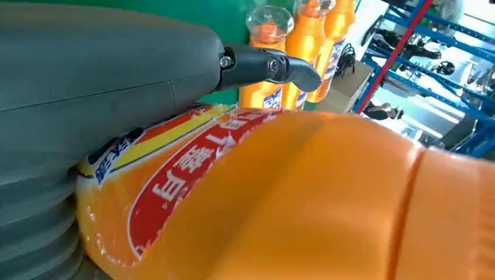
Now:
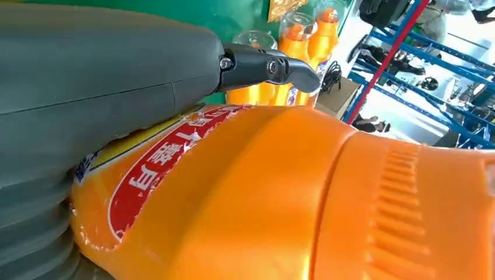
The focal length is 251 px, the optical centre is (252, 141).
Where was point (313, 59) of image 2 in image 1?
[329, 38]
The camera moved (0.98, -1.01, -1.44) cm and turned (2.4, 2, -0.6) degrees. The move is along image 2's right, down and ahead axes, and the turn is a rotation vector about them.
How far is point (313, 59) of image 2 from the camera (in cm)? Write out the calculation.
Same point in image 1: (329, 38)
Lens distortion: small
Corrected for the turn = (329, 38) rotated by (-2.4, -2, 0.6) degrees = (319, 52)
Shift in y = 52 - 59 = -7 px, too small to triangulate
Depth: about 54.0 cm
